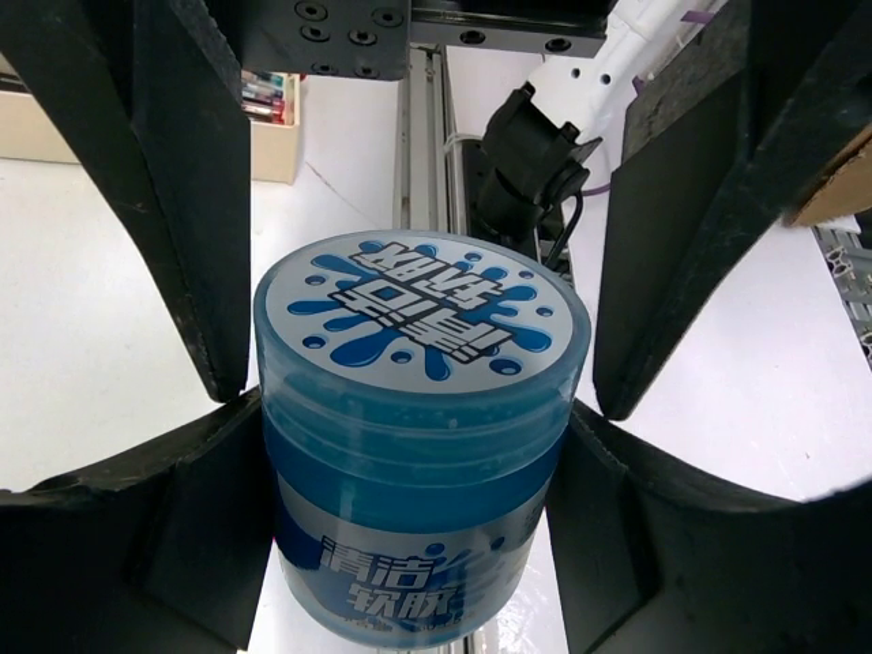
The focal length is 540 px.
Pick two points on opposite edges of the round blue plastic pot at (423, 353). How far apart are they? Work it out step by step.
True span ~ 5.6 cm
Edges: (269, 450), (565, 425)
Span in the image = sqrt((565 - 269)**2 + (450 - 425)**2) = 297 px
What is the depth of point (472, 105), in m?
0.610
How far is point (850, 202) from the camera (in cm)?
65.3
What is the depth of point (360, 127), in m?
0.556
